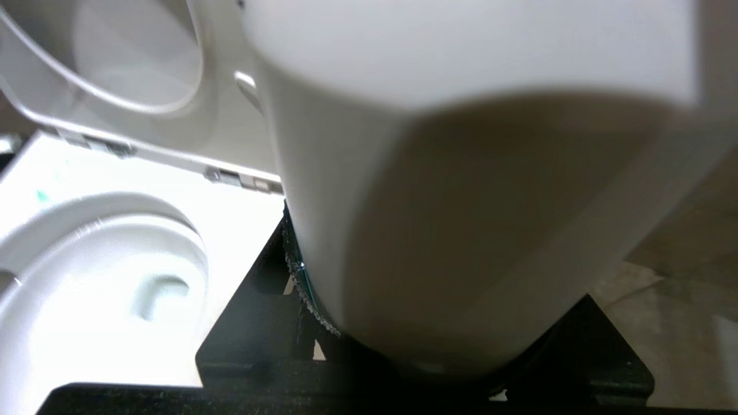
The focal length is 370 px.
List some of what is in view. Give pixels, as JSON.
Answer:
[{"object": "fat white bottle", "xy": [461, 173]}]

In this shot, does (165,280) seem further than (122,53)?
Yes

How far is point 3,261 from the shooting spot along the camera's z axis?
0.465m

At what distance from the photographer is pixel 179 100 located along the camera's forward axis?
44.5 centimetres

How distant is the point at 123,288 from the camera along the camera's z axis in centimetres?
58.6

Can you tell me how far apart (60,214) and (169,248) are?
0.150 meters

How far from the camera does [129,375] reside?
1.766ft

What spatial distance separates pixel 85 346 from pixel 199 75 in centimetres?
43.6

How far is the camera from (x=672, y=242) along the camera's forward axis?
0.907 meters

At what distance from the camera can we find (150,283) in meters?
0.618

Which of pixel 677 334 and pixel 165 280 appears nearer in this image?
pixel 165 280

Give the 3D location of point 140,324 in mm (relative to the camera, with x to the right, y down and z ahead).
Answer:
(-369, 187, 589)

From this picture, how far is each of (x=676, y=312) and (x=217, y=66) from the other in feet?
3.783

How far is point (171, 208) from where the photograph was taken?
522 mm

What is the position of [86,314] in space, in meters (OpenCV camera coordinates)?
(-0.421, 0.158, 0.541)

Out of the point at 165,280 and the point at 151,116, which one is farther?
the point at 165,280

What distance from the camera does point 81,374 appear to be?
0.506 meters

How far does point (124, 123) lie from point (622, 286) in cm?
113.7
